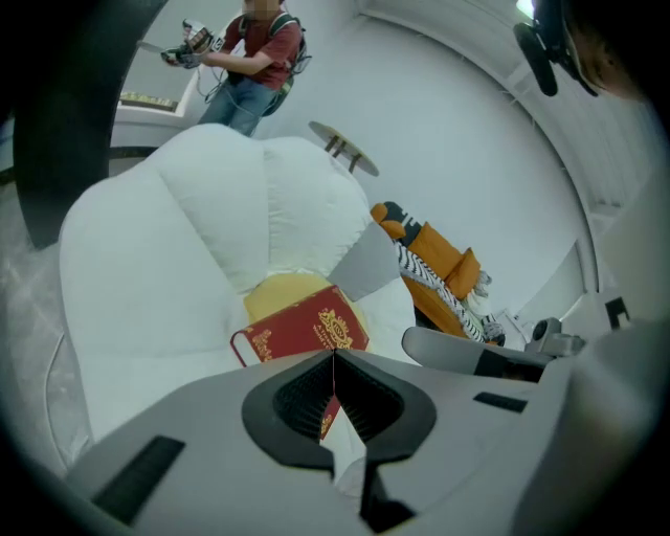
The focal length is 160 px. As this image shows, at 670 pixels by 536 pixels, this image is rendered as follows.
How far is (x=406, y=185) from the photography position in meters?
1.42

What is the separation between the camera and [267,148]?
0.31 meters

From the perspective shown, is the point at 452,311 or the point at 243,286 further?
the point at 452,311

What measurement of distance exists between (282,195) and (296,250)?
15.7 centimetres

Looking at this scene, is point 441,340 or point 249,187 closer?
point 441,340

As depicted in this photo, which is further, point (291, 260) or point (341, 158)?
point (341, 158)

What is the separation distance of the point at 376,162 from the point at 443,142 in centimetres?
73.7

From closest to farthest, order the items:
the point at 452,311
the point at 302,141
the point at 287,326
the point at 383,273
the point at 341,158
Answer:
the point at 287,326 < the point at 302,141 < the point at 383,273 < the point at 452,311 < the point at 341,158

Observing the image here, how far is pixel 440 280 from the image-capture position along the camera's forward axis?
1.34 metres

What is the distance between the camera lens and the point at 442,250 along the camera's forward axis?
53.20 inches

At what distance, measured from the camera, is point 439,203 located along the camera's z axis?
1.38 m

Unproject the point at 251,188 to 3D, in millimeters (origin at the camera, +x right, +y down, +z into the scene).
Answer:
(-164, -165, 279)

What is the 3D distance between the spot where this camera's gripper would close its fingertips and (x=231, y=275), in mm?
262

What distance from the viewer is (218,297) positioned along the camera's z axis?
0.19 meters

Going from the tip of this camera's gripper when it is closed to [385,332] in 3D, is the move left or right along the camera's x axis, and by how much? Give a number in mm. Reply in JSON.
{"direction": "right", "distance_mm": 160}

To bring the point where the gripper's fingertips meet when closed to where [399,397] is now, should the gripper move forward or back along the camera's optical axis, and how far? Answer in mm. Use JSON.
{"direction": "back", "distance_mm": 55}

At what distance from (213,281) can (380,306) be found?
1.648 feet

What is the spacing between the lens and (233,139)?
226 mm

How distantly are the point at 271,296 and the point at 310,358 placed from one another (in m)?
0.29

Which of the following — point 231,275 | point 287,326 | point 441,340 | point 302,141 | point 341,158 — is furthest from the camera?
point 341,158

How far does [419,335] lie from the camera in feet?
0.36

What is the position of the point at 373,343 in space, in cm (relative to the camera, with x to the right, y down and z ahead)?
(11.9, 22.0, 44.1)

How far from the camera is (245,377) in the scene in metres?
0.06

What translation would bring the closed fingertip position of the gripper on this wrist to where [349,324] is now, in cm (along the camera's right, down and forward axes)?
(2.9, 7.1, 24.5)

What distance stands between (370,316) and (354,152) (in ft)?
3.00

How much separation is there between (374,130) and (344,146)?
36.43 inches

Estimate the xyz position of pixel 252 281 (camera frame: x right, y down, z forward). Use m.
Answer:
(-0.179, 0.024, 0.330)
